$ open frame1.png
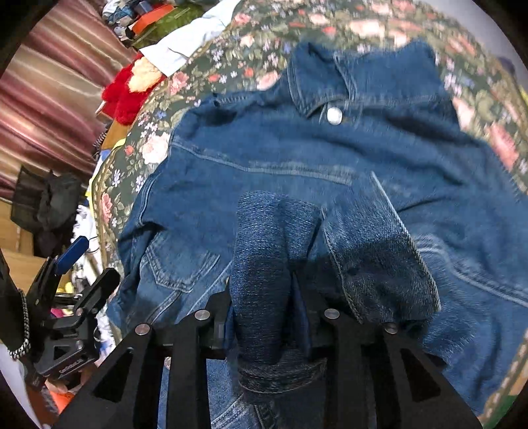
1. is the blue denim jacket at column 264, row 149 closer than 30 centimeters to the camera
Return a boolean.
true
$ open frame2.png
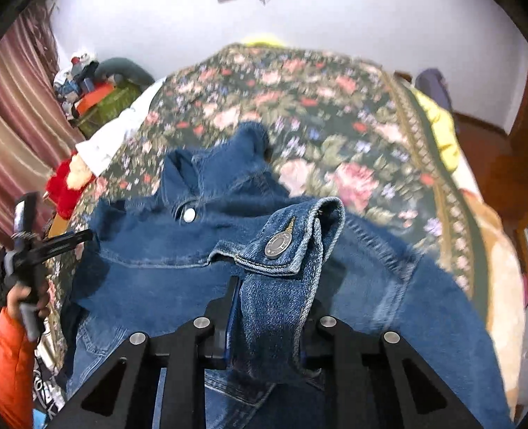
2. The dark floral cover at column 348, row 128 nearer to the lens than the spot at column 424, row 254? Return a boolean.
false
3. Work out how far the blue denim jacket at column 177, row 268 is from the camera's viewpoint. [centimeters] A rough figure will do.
~23 centimeters
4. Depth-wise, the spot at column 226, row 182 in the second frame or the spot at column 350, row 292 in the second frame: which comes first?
the spot at column 350, row 292 in the second frame
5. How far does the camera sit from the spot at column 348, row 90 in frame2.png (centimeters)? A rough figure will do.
~34 centimeters
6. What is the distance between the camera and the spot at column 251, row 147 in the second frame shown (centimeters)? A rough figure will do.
~24 centimeters
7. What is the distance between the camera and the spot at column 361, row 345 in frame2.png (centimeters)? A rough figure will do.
~6 centimeters
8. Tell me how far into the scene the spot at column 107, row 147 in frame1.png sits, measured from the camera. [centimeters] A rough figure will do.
~50 centimeters
